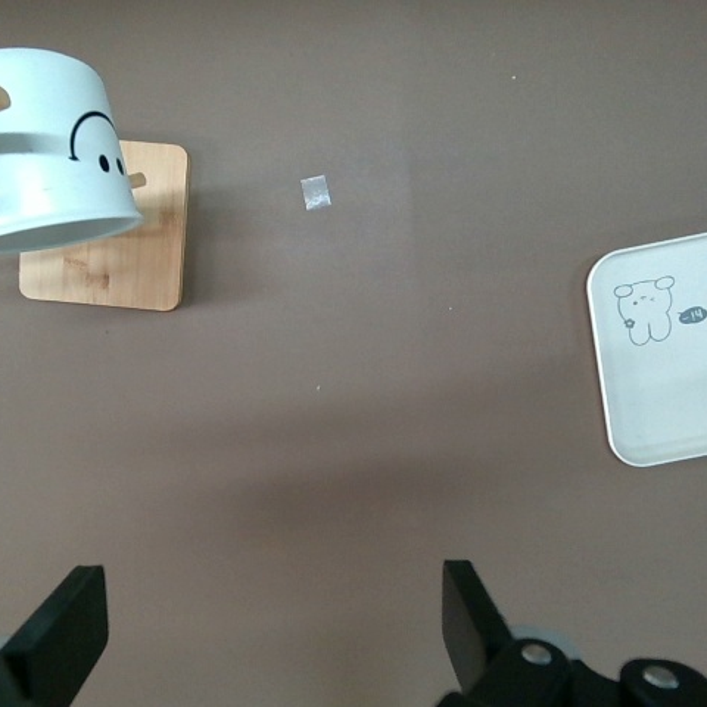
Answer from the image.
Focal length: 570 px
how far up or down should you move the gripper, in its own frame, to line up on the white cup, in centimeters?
Up by 14.6 centimetres
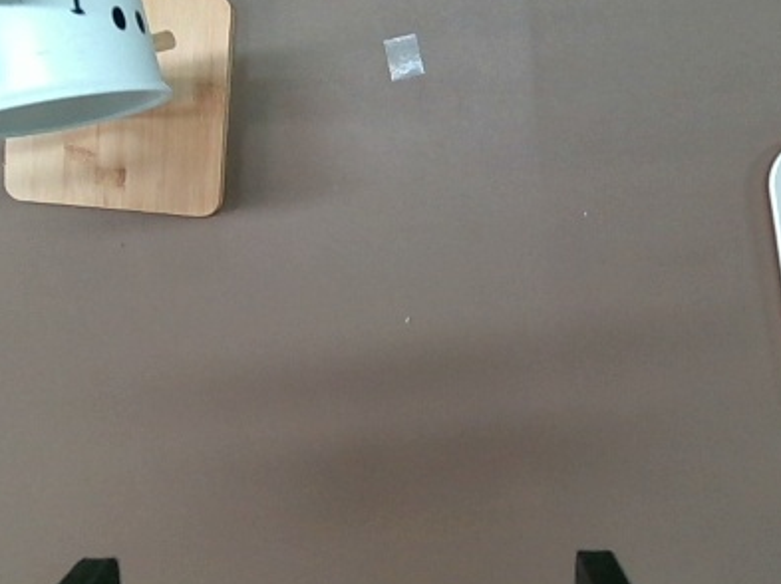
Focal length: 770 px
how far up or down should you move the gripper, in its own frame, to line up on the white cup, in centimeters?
Up by 14.5 centimetres
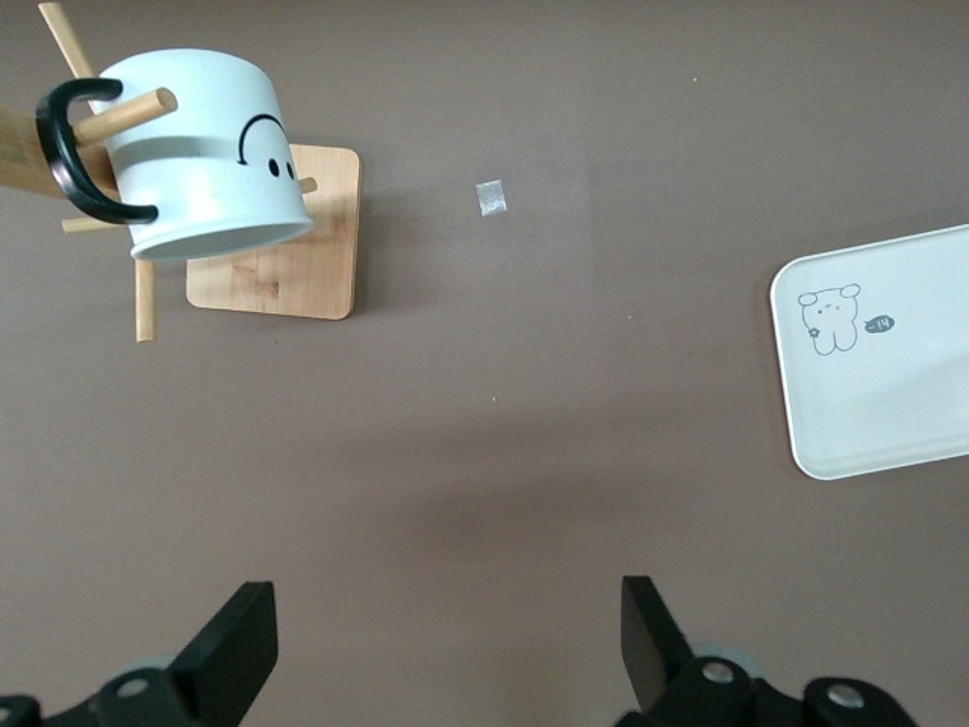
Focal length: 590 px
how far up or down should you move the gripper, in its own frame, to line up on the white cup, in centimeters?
Up by 14.6 centimetres
